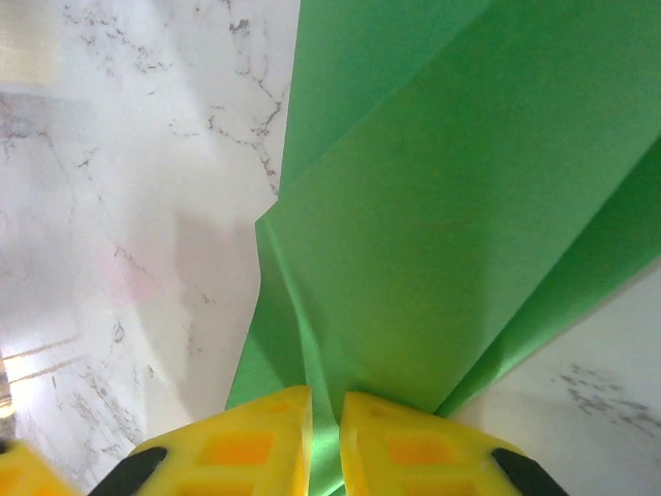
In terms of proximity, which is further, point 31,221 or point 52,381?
point 52,381

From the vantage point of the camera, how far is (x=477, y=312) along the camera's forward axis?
6.6 cm

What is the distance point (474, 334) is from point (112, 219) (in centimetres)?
14.2

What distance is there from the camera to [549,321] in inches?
2.44

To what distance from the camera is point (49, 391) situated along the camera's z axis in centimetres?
25.6

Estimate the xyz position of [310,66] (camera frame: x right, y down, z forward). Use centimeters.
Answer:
(-0.4, -3.7, 8.1)

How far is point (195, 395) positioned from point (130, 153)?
8.5cm

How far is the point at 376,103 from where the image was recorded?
7.3cm

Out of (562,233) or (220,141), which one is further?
(220,141)

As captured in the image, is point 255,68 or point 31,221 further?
point 31,221

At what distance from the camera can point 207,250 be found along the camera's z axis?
0.119 meters

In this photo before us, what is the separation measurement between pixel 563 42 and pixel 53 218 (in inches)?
8.65

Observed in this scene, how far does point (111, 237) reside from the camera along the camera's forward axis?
0.159 metres

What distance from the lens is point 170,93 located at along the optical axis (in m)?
0.117

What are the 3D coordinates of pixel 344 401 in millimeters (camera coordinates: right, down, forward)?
(3, 32, 87)

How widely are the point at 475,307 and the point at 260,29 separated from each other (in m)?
0.075

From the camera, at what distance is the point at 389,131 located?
7.0 centimetres
